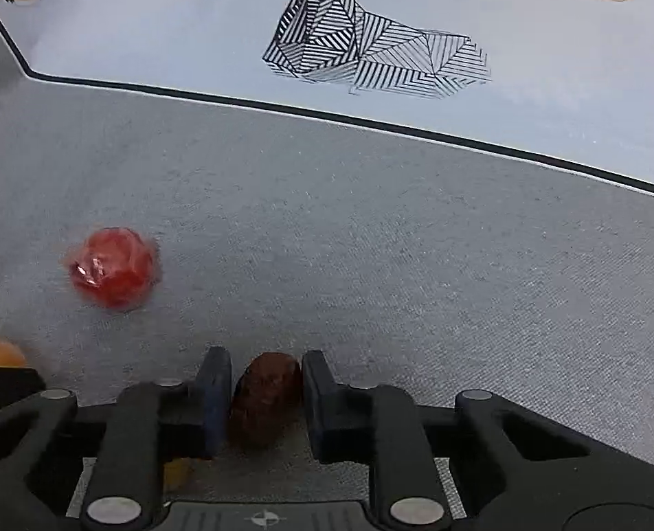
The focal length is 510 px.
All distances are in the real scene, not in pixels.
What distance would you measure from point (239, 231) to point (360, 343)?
0.068 meters

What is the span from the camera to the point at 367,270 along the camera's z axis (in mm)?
194

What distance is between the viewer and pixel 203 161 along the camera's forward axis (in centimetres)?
22.9

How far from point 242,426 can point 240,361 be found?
3.3 centimetres

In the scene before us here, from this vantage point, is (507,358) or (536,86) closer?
(507,358)

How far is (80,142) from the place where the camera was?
0.789ft

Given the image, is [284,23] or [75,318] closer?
[75,318]

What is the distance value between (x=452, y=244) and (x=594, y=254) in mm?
61

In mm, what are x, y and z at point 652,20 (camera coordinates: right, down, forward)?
(194, -136, 230)

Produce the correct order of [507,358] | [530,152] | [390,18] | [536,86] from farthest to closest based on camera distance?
[390,18] > [536,86] > [530,152] > [507,358]

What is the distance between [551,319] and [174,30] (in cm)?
26.6

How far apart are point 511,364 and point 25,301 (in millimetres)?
192

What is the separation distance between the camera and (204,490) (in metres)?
0.151

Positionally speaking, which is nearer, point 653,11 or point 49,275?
point 49,275

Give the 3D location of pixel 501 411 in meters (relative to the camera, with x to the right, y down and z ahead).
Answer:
(0.033, 0.027, 0.089)

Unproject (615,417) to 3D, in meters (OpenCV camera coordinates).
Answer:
(0.102, 0.053, 0.154)

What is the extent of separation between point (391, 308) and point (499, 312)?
0.131 ft

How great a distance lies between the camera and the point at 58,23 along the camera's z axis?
0.279m

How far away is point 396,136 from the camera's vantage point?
0.231 metres

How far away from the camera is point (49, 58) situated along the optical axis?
0.903 feet

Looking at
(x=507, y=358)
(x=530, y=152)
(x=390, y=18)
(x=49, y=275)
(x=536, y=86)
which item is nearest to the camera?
(x=507, y=358)

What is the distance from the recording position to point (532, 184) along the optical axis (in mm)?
211

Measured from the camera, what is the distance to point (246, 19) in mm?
285
